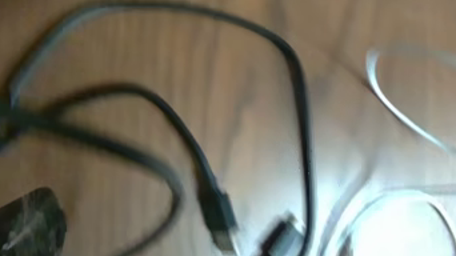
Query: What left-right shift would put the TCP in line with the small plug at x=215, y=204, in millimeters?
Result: Left: 31 mm.
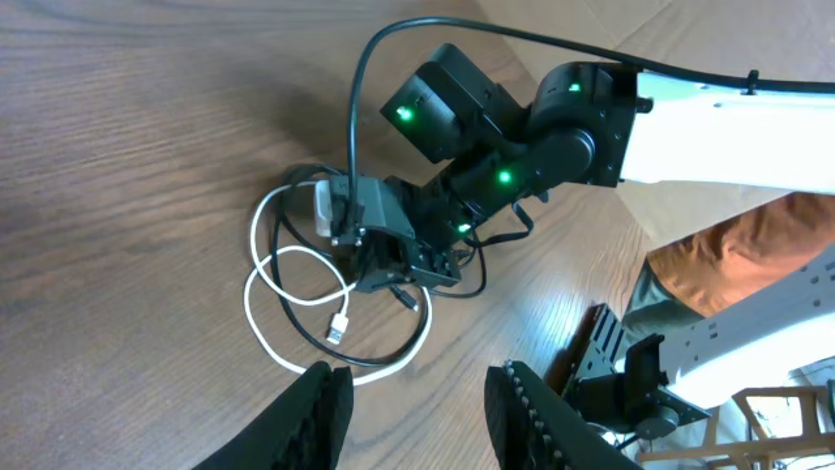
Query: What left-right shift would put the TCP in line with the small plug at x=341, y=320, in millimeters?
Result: Left: 76 mm.
